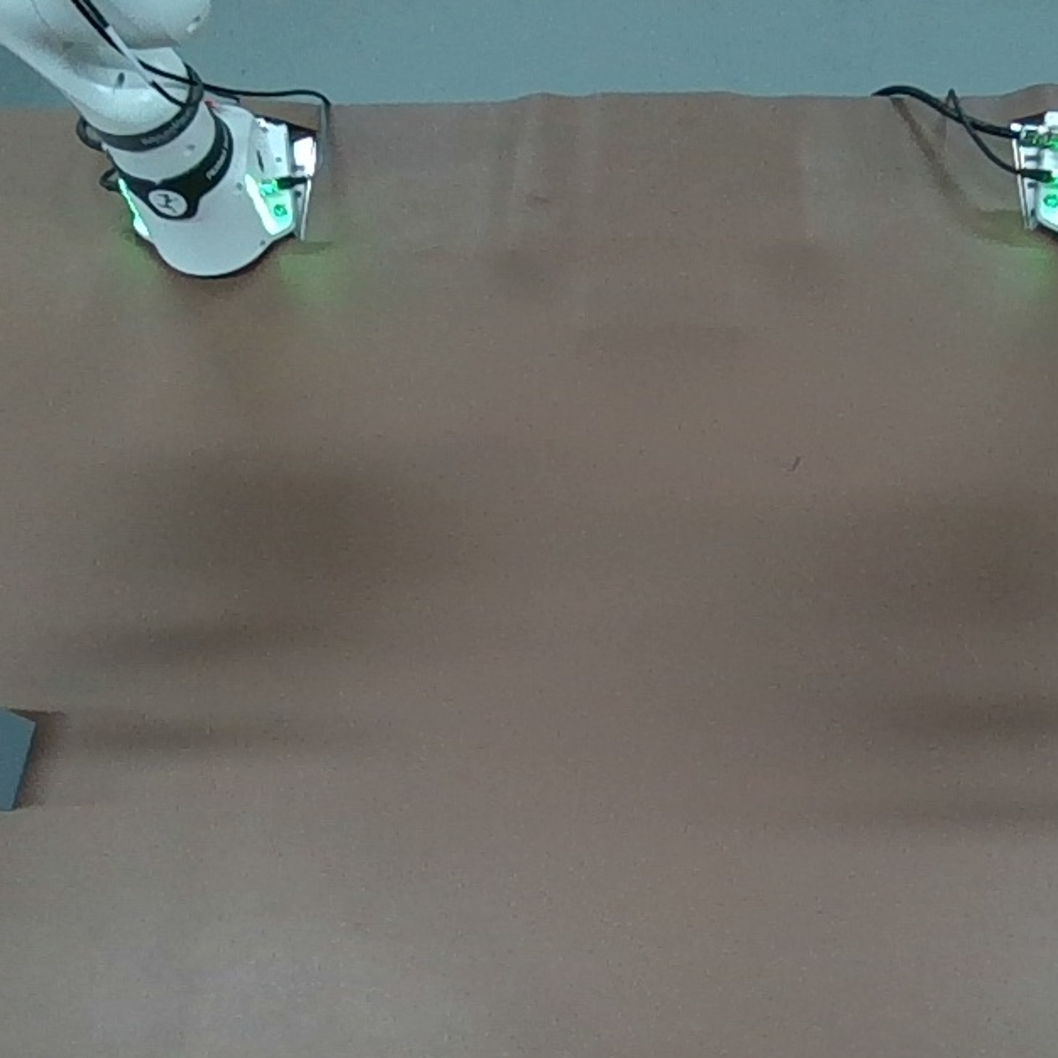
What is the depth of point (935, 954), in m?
1.02
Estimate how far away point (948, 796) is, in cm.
106.5
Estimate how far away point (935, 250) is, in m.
1.28
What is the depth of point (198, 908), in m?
1.04
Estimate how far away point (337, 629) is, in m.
1.15
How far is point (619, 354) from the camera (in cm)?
123.8
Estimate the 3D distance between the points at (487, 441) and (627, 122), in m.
0.45
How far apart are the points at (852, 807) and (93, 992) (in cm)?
72.1
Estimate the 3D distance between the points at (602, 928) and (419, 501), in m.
0.49
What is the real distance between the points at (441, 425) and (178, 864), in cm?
52.2
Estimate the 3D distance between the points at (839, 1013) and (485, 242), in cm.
92.3
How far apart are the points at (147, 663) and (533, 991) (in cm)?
51.8
